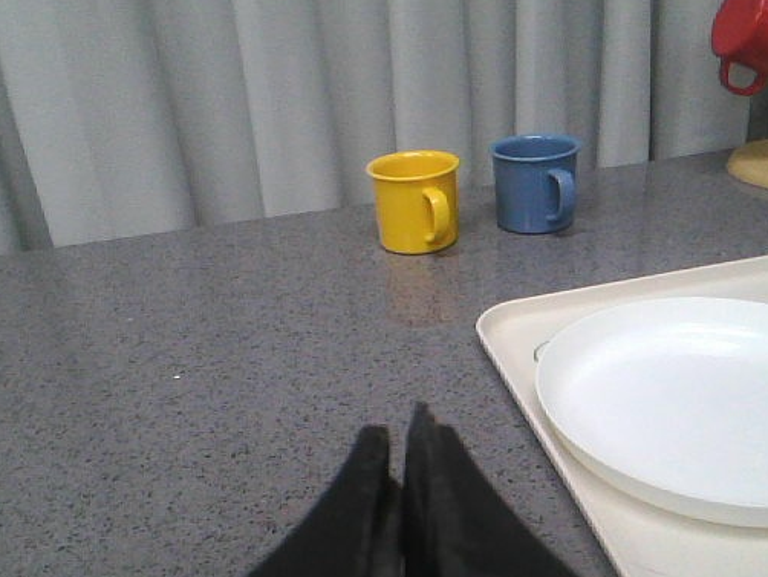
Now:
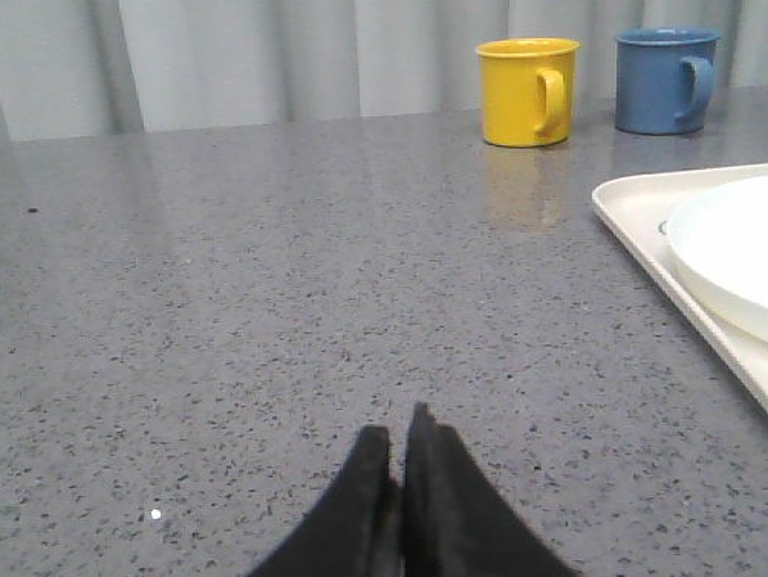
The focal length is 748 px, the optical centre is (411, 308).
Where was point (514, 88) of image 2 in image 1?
[404, 205]
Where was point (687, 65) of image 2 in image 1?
[552, 177]
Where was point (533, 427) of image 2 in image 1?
out of view
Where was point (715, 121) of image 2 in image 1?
[583, 215]
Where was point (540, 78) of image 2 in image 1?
[426, 198]
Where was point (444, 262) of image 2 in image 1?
[351, 408]
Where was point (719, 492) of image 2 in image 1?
out of view
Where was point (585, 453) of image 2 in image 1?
out of view
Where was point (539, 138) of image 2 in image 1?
[430, 246]
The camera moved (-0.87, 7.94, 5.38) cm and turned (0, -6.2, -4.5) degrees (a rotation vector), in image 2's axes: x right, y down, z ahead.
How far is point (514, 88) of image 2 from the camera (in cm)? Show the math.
Match in image 1: (404, 205)
Lens distortion: small
With the camera's turn undone = (404, 205) rotated by (0, 6.2, 4.5) degrees = (493, 207)
Shift in y = 207 - 88 = 119 px
Pixels from centre = 207 - 308 = -101 px
Depth = (focal length * move down - pixels from centre * move ahead) / shift = (748 * 7.94 - (-101) * 5.38) / 119 = (5939.12 - (-543.38)) / 119 = 6482.5 / 119 = 54.5 cm
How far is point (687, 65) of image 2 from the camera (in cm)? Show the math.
Match in image 1: (552, 177)
Lens distortion: small
With the camera's turn undone = (552, 177) rotated by (0, 6.2, 4.5) degrees = (648, 188)
Shift in y = 188 - 65 = 123 px
Pixels from centre = 188 - 308 = -120 px
Depth = (focal length * move down - pixels from centre * move ahead) / shift = (748 * 7.94 - (-120) * 5.38) / 123 = (5939.12 - (-645.6)) / 123 = 6584.72 / 123 = 53.5 cm
